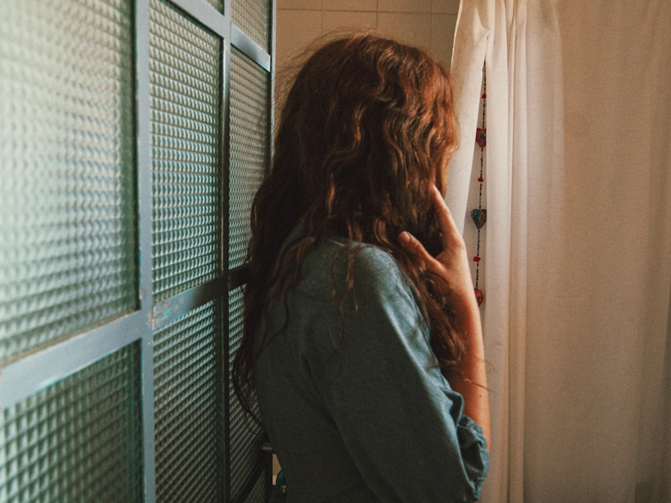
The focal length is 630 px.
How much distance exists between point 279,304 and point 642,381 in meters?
1.66

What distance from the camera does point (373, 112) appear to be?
2.79ft

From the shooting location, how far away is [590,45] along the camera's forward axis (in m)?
1.98

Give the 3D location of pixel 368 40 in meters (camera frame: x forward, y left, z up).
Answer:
(0.89, -0.05, 0.30)

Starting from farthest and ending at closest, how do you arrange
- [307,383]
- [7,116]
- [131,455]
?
[307,383] → [131,455] → [7,116]

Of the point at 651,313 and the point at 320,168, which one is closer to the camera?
the point at 320,168

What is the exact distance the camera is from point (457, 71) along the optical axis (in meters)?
1.91

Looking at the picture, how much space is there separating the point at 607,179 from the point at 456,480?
1503mm

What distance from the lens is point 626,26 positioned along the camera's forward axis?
1952 mm

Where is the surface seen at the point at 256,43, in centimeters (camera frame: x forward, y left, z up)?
(113, 14, 37)

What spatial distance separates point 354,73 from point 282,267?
28 centimetres

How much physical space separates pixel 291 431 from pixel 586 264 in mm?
1492

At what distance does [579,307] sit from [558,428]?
0.40 metres

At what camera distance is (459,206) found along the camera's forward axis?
188 centimetres

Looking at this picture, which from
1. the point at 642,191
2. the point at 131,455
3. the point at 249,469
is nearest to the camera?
the point at 131,455

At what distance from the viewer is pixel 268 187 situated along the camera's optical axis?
3.24ft

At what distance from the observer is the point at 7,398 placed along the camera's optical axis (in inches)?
17.5

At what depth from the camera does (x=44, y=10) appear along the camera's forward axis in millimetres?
497

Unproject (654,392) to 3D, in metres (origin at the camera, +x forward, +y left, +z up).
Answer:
(2.03, -1.02, -0.45)

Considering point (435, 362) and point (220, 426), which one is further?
point (220, 426)

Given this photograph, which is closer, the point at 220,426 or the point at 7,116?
the point at 7,116

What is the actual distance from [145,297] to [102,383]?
108mm

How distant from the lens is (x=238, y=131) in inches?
41.3
